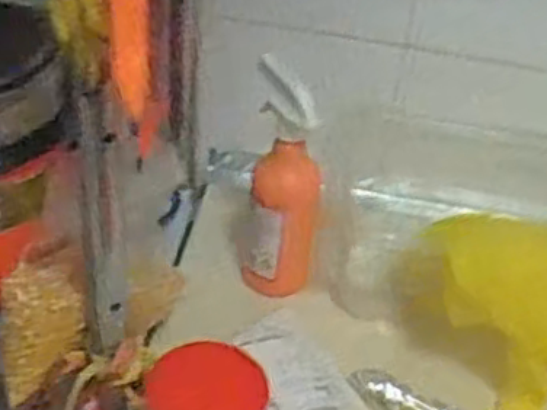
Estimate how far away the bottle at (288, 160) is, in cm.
85.5
